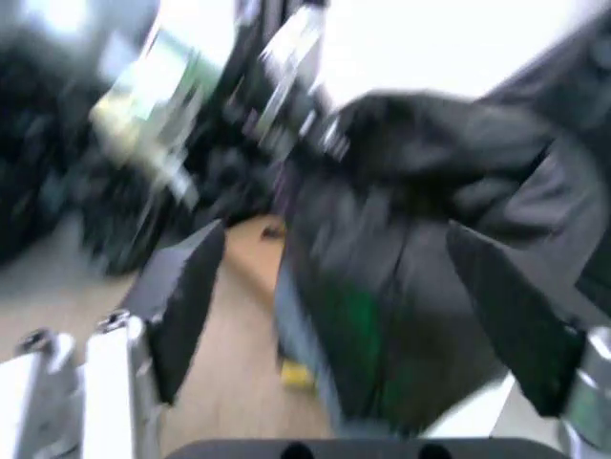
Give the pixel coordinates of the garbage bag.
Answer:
(420, 259)

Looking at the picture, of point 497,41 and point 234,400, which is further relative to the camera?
point 234,400

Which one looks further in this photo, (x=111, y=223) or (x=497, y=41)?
(x=111, y=223)

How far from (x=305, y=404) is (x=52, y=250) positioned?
0.731 metres

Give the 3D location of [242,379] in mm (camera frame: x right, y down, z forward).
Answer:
(-120, 228, 636)

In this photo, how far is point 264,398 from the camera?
0.614 meters

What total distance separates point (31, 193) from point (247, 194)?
0.539 metres

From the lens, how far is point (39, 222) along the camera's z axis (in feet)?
2.534

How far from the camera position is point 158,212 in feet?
2.686

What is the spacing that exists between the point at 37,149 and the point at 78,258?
0.219 m

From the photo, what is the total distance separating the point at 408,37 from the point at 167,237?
66.8cm

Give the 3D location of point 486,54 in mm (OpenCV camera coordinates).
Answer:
(288, -206, 477)

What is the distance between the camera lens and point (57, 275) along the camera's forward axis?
754 mm

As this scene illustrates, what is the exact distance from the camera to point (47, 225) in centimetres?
78.3

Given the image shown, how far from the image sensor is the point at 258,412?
1.935 feet

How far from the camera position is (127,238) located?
0.773 m

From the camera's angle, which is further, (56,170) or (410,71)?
(56,170)

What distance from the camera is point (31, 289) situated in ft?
2.339
